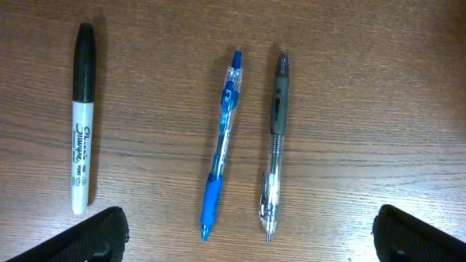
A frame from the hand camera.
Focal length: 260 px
<question>up or down, gripper frame, gripper line to the blue pen at pixel 234,71, how far
(Unit: mm)</question>
<answer>The gripper's vertical error to the blue pen at pixel 234,71, expressed in its own frame, is 31 mm up.</answer>
<question>up or down, gripper frame, gripper line to the black-capped white marker at pixel 85,55, how far
(Unit: mm)</question>
<answer>The gripper's vertical error to the black-capped white marker at pixel 85,55, expressed in its own frame, is 42 mm up.</answer>
<question>The blue pen at pixel 234,71: still ahead of the fingertips after they advance 60 mm in the direction they face? Write 1 for yes and 0 for no.</question>
<answer>1</answer>
<question>does the gripper need to shift left to line up with the grey pen at pixel 270,195
Write 1 for yes and 0 for no.</question>
<answer>0</answer>
<question>If the end effector travels 200 mm straight along where it's pointed, does it stop short of the grey pen at pixel 270,195? Write 1 for yes and 0 for no.</question>
<answer>0</answer>
<question>What lateral offset do the fingertips have to make up to be aligned with the blue pen at pixel 234,71? (Unit: mm)</question>
<answer>The horizontal offset in the image from the tool tip to the blue pen at pixel 234,71 is 12 mm left.</answer>
<question>Does the black-capped white marker at pixel 85,55 lie left or right of the jaws?</question>
<answer>Compared with the jaws, the black-capped white marker at pixel 85,55 is off to the left.</answer>
